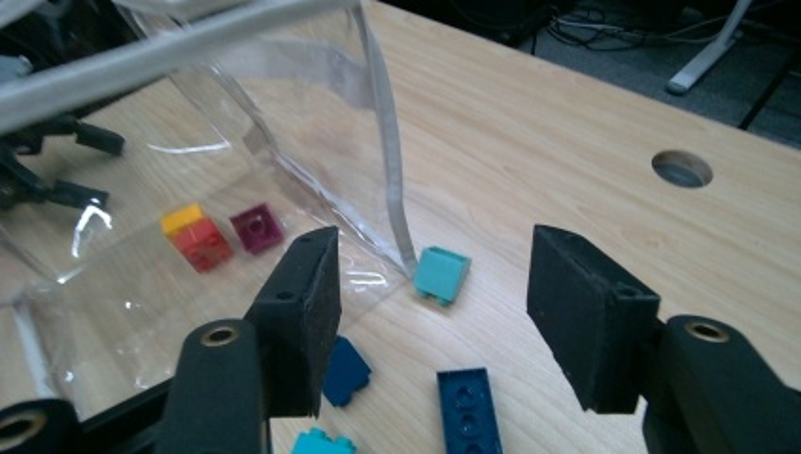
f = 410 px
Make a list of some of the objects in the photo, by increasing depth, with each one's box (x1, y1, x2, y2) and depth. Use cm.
- clear plastic bag: [0, 0, 416, 416], 21.8 cm
- dark blue toy brick: [438, 369, 503, 454], 24.3 cm
- dark blue toy brick: [323, 337, 372, 407], 25.4 cm
- turquoise toy brick: [414, 246, 470, 306], 28.9 cm
- maroon toy brick: [170, 218, 232, 272], 31.3 cm
- orange toy brick: [161, 202, 206, 238], 32.4 cm
- maroon toy brick: [230, 204, 283, 253], 33.5 cm

